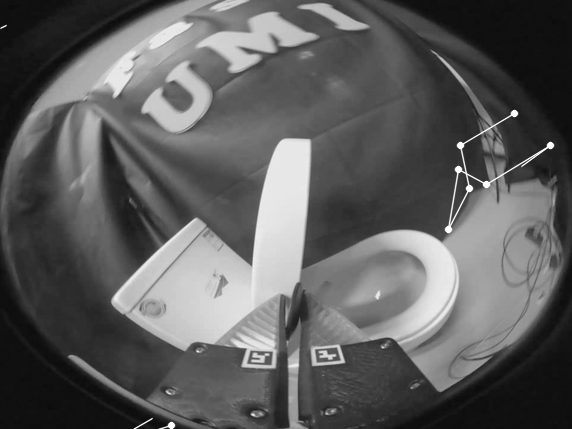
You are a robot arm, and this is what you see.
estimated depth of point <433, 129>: 482 millimeters
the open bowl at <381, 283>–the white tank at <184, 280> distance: 441 millimeters
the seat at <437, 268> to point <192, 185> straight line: 838 millimeters
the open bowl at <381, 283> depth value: 410 millimeters
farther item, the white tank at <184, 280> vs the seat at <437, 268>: The white tank
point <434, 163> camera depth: 540 millimeters
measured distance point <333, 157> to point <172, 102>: 682 millimeters
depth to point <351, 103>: 514 millimeters
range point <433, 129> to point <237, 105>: 700 millimeters
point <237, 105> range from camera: 568 millimeters
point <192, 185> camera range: 723 millimeters
